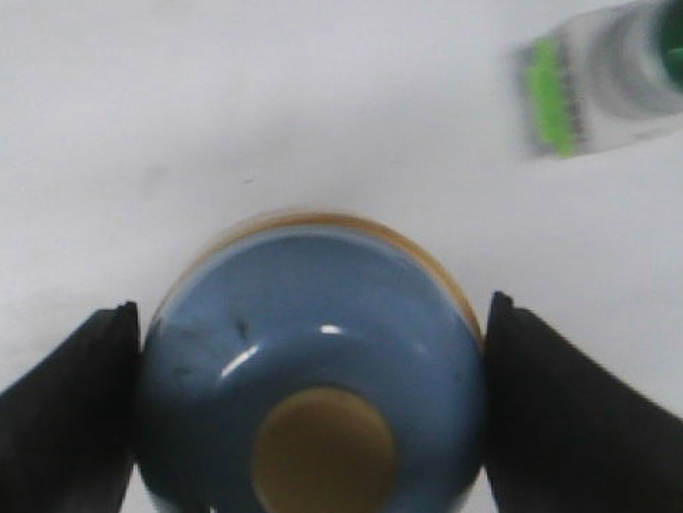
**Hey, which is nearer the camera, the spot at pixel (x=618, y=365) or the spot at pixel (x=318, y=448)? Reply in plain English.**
It's the spot at pixel (x=318, y=448).

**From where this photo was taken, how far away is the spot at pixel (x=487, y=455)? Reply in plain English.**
I'd say 4.8in.

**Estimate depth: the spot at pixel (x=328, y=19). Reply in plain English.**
About 8.8in from the camera.

